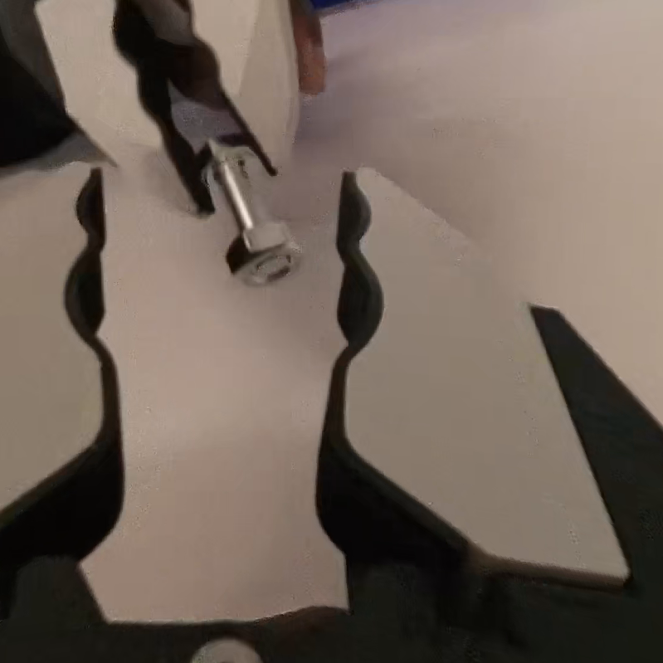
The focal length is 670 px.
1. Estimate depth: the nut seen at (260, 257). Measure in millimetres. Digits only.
152
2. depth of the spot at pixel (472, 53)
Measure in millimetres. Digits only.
306
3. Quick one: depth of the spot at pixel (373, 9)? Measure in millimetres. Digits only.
346
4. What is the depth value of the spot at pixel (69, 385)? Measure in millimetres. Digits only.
74
